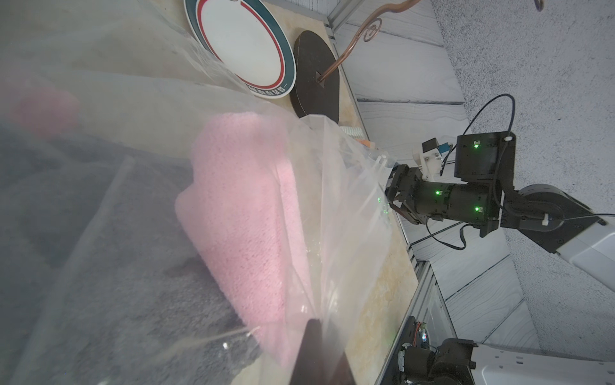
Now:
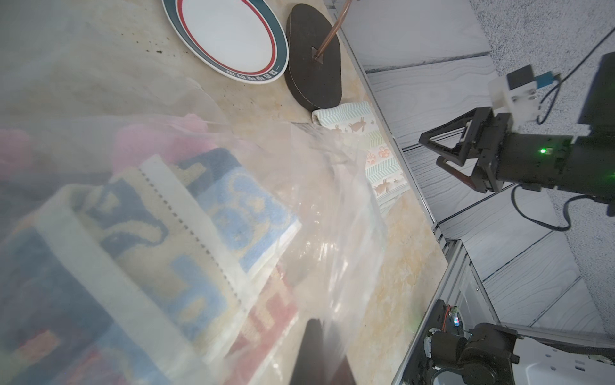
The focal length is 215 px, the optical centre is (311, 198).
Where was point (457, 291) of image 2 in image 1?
[425, 309]
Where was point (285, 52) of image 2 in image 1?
[292, 71]
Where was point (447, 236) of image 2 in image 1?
[418, 257]
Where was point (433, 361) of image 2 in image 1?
[405, 375]
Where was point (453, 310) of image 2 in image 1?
[422, 326]
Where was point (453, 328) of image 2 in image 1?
[421, 343]
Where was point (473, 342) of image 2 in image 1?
[440, 356]
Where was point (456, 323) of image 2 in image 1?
[424, 339]
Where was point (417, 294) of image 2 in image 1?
[392, 310]
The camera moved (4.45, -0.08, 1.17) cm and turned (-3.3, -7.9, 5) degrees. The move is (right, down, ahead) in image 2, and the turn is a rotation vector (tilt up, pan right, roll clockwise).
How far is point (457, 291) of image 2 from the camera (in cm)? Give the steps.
In image 1: (425, 309)
Lens distortion: small, but non-square pixels can throw off triangulation
Estimated depth ≈ 56.3 cm
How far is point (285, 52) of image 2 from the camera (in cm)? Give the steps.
In image 1: (292, 71)
Lens distortion: small, but non-square pixels can throw off triangulation
Estimated depth ≈ 35.6 cm
